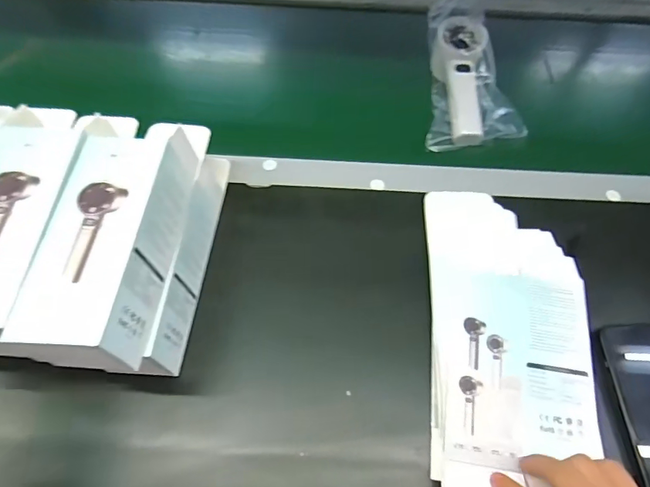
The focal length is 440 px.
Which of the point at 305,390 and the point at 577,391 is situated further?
the point at 305,390

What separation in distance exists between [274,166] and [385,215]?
134 mm

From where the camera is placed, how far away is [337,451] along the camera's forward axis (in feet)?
1.18

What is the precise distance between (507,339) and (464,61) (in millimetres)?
338

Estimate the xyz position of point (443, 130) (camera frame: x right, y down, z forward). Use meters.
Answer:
(0.139, -0.132, 0.508)

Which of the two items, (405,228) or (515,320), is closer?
(515,320)

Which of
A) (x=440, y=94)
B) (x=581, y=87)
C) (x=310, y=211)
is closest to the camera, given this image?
(x=310, y=211)

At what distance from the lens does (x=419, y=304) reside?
390mm

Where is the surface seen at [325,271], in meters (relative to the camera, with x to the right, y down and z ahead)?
(0.001, 0.027, 0.423)

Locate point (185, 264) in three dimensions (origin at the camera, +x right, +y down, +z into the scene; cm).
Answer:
(-11.8, 1.8, 38.0)

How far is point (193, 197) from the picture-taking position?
1.295 ft

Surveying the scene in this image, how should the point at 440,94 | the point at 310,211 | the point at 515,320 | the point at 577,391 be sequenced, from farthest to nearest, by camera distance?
1. the point at 440,94
2. the point at 310,211
3. the point at 515,320
4. the point at 577,391

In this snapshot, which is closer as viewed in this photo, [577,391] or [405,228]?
[577,391]

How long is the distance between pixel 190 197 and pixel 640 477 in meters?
0.42

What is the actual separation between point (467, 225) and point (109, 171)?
0.31 m

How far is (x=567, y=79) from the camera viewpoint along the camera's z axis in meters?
1.25

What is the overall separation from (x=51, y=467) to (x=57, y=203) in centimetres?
21.6

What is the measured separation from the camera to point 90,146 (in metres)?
0.34

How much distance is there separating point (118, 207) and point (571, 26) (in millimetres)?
1307

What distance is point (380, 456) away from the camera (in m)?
0.35

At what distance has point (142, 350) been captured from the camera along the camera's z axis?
31.8cm

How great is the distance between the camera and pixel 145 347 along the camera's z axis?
12.62 inches

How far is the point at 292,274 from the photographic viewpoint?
1.386 ft
